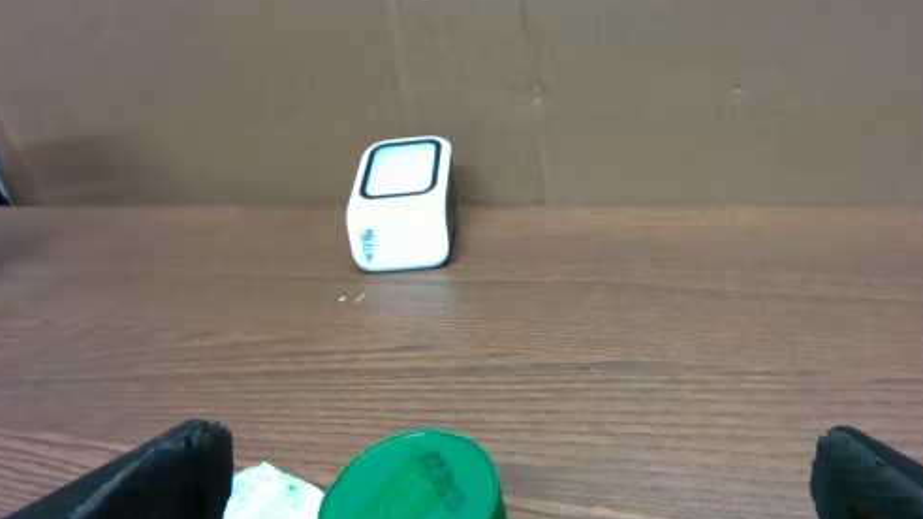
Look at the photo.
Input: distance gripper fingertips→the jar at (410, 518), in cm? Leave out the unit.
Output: 13.9
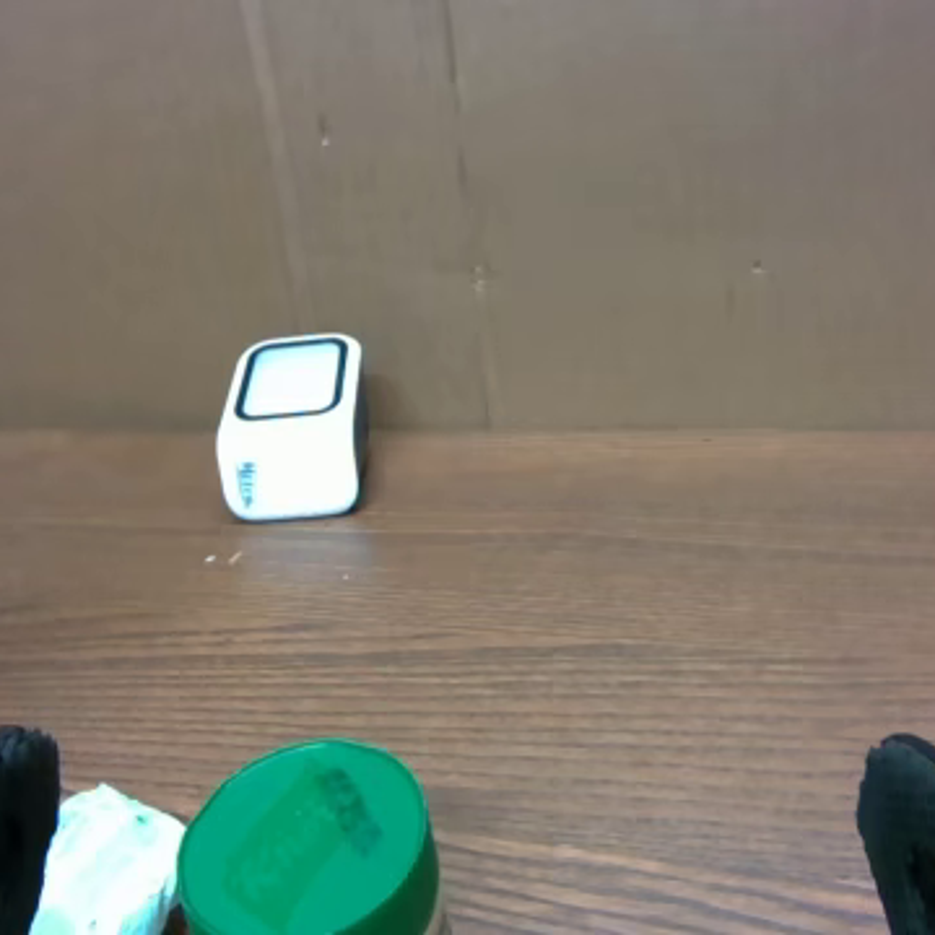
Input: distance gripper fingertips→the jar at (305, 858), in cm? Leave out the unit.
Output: 14.0
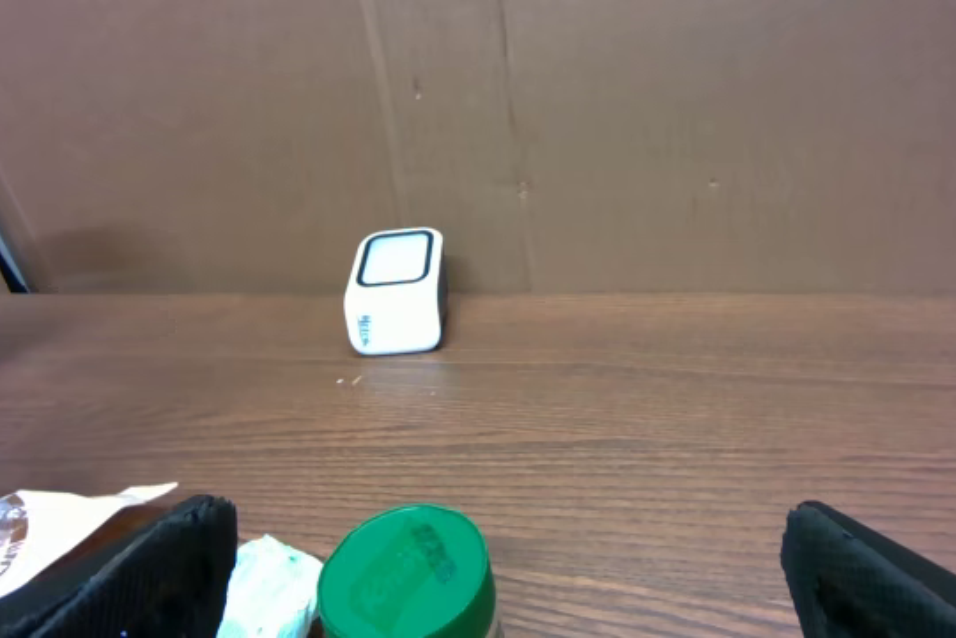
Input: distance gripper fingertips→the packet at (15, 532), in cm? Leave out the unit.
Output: 37.2
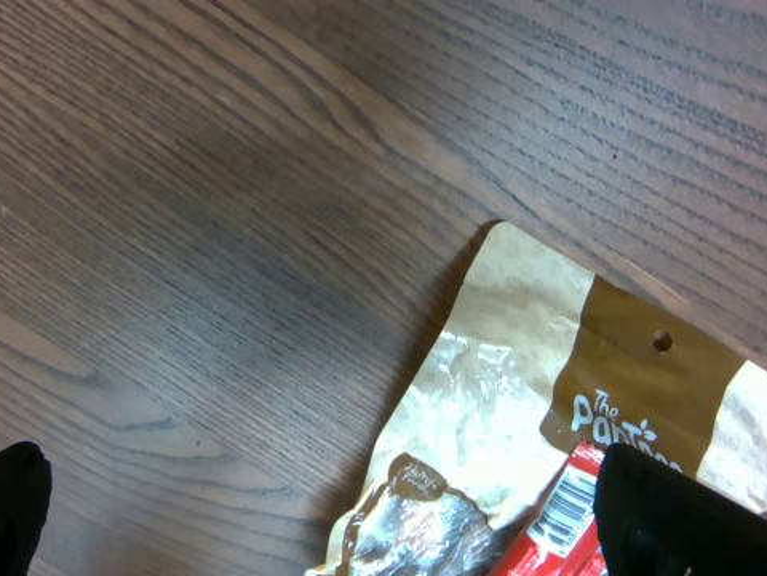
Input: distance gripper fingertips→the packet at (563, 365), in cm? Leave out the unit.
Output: 13.4
